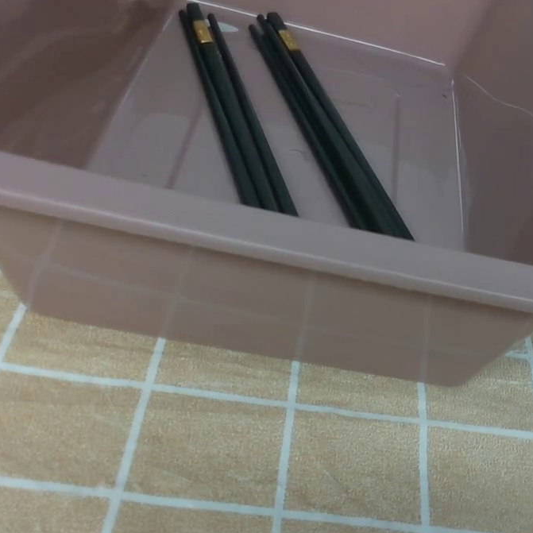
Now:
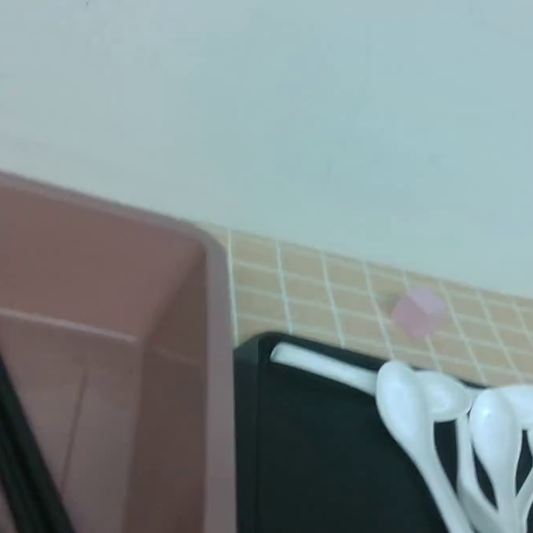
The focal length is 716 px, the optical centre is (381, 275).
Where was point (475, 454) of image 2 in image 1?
out of view
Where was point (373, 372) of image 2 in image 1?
out of view
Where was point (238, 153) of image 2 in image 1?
out of view
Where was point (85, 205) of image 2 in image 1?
out of view
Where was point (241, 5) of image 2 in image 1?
out of view
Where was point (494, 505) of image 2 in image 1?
out of view
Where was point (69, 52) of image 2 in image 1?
out of view
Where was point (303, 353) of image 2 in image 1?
out of view
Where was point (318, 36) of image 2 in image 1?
out of view
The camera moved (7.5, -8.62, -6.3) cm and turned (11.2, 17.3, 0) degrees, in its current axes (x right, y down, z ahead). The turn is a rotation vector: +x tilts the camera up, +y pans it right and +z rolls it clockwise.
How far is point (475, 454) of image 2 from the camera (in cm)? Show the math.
Same point in image 1: out of view, so can't triangulate
Depth by eye ≈ 56.3 cm
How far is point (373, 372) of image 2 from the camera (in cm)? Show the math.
Same point in image 1: out of view, so can't triangulate
Depth by eye ≈ 58.6 cm
